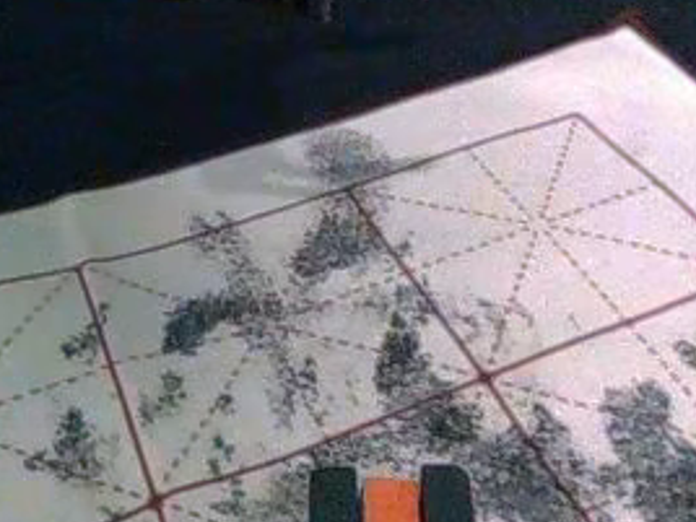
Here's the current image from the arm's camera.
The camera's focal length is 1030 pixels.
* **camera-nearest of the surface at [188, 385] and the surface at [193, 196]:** The surface at [188, 385].
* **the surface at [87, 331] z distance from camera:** 12.7 in.
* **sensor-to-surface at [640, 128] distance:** 15.0 in.
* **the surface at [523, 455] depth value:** 11.0 in.
